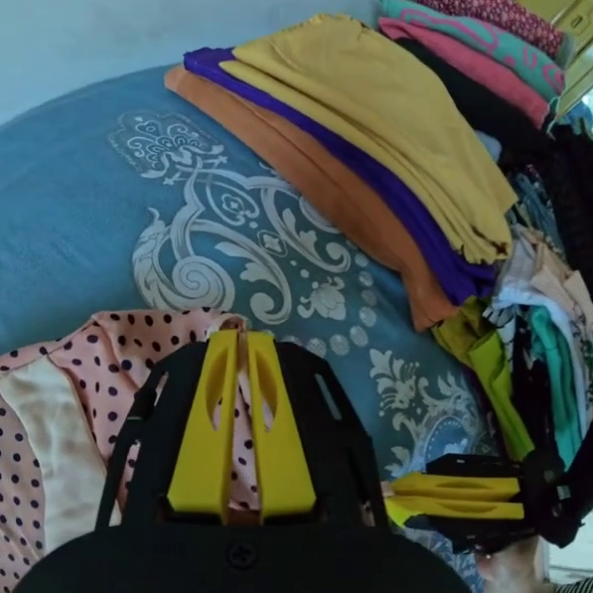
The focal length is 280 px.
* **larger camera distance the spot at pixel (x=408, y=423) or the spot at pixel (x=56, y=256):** spot at pixel (x=408, y=423)
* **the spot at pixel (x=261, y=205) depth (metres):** 0.339
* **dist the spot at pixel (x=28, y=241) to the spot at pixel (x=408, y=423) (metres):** 0.482
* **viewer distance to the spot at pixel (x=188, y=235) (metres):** 0.281
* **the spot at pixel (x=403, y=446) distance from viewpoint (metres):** 0.292
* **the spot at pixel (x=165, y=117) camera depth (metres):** 0.340
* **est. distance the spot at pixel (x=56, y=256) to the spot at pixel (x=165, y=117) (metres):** 0.263
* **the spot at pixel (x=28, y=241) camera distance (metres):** 0.202
